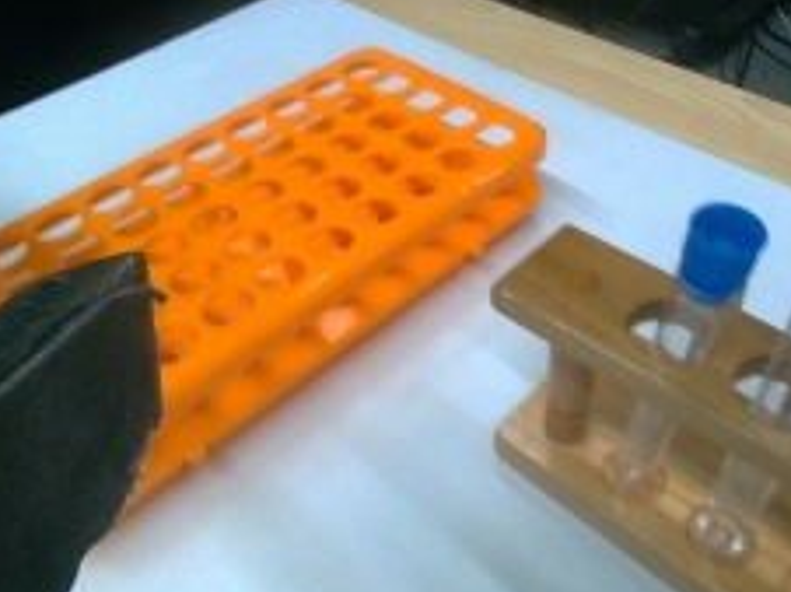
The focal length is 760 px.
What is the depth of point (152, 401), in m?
0.085
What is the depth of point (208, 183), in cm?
31.3
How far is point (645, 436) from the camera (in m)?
0.213
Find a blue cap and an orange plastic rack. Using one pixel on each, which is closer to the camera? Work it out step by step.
Blue cap: at (722, 236), depth ≈ 16.1 cm
Orange plastic rack: at (316, 204), depth ≈ 29.9 cm
Compare the depths: 16.1 < 29.9
Closer to the camera: blue cap
